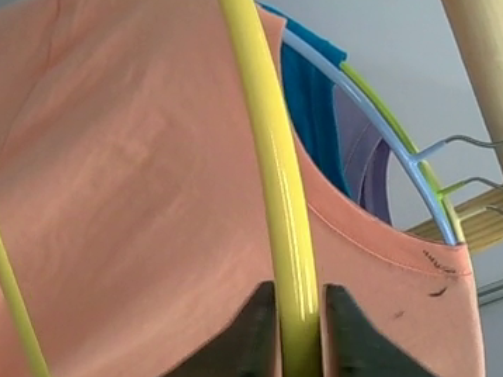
In the photo, does the pink shirt at (96, 87) appear to the left of the hand? Reply YES or NO.
YES

